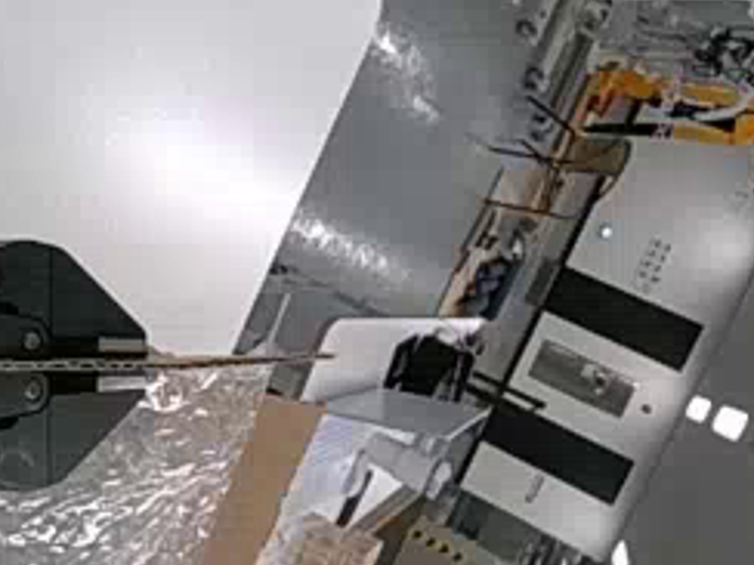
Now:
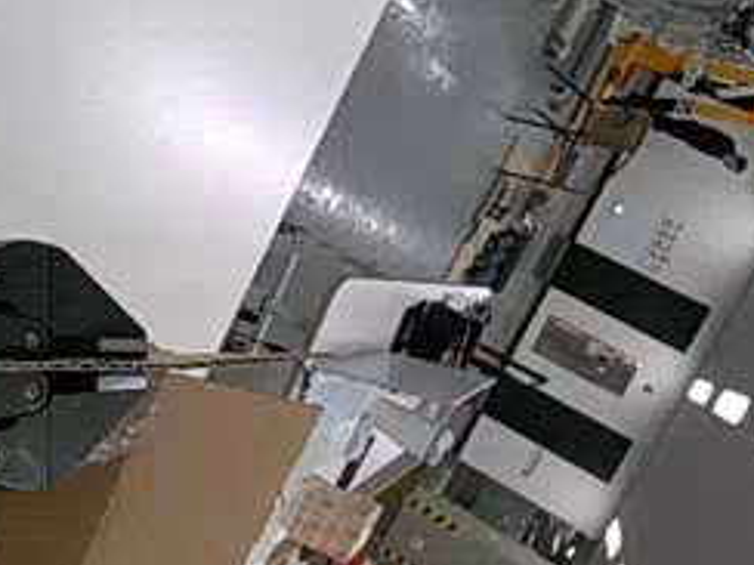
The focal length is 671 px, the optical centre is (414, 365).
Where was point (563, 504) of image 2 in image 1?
[568, 529]
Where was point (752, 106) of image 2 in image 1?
[731, 127]
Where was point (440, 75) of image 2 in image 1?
[423, 111]
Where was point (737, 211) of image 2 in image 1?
[723, 229]
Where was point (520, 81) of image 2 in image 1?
[502, 113]
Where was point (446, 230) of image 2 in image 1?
[436, 261]
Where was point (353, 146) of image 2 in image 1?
[343, 183]
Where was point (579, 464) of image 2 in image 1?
[582, 488]
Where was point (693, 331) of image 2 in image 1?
[688, 350]
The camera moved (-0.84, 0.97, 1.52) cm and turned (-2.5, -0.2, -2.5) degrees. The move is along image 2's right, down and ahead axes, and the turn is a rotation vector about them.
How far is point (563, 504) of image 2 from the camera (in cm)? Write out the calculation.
Match in image 1: (568, 529)
Lens distortion: small
Corrected for the turn = (568, 529) rotated by (2.5, 0.2, 2.5) degrees = (562, 505)
Disparity in x = 562 - 563 = -1 px, too small to triangulate
Estimated depth: about 1072.4 cm
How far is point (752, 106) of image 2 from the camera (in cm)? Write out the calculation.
Match in image 1: (731, 127)
Lens distortion: small
Corrected for the turn = (731, 127) rotated by (2.5, 0.2, 2.5) degrees = (750, 108)
Disparity in x = 750 - 752 = -2 px, too small to triangulate
Estimated depth: about 570.9 cm
